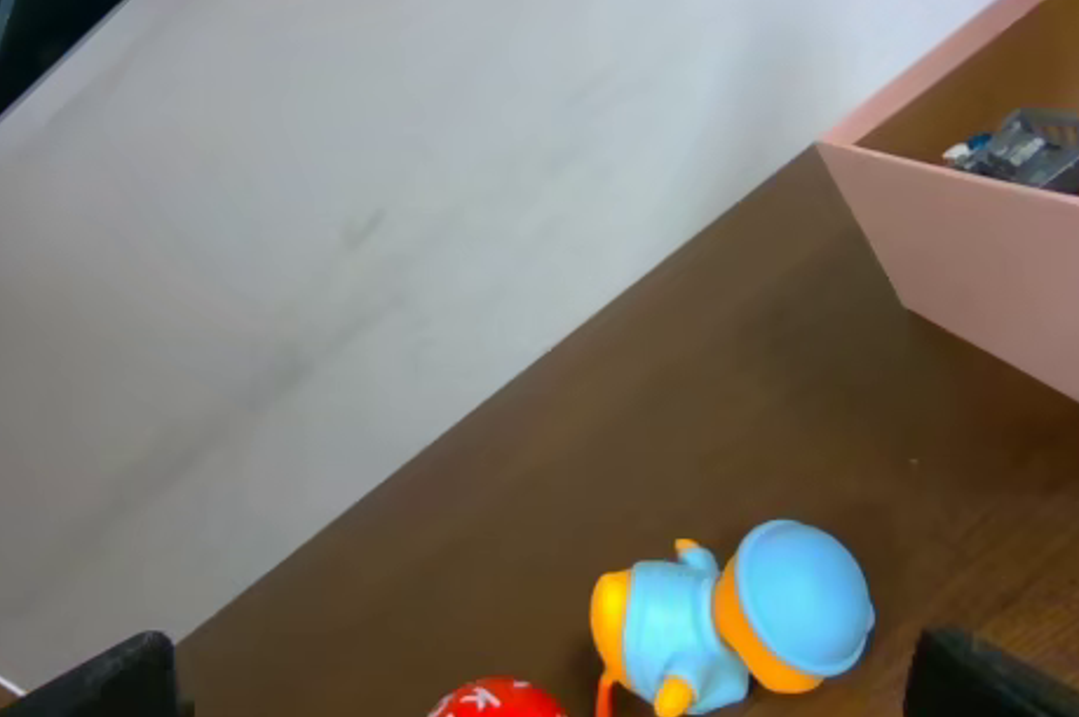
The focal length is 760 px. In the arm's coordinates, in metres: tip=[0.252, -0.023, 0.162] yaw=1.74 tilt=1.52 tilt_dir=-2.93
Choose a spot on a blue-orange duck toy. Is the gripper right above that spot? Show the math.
Blue-orange duck toy: at (700, 624)
Spot straight below the gripper: below the picture
Gap right in the picture ≈ -0.035 m
Gap up in the picture ≈ 0.133 m
Picture right, in the arm's axes = (cos(yaw), sin(yaw)) = (cos(1.74), sin(1.74)) = (-0.168, 0.986)
Picture up, in the arm's axes = (-sin(yaw), cos(yaw)) = (-0.986, -0.168)
Move = gap right × picture right + gap up × picture up = -0.035 × (-0.168, 0.986) + 0.133 × (-0.986, -0.168) = (-0.125, -0.057) m
Goal = tip + move = (0.252, -0.023) + (-0.125, -0.057) = (0.127, -0.080) m
Length of the move = √((-0.125)² + (-0.057)²) = 0.137 m
Lined up (within 0.02 m)? 0.137 ≥ 0.02, so no
